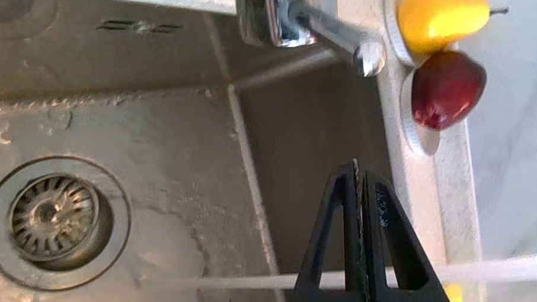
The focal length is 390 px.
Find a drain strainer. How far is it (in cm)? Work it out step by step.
Location: (58, 216)
Opposite edges: (56, 157), (56, 289)
Apparent size = 289 - 157 = 132 px
Physical size ≈ 11.6 cm
Distance = focal length * physical size / apparent size = 390 * 11.6 / 132 = 34.3 cm
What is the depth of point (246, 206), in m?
0.536
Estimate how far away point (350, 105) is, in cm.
44.7
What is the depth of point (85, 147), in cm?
36.1
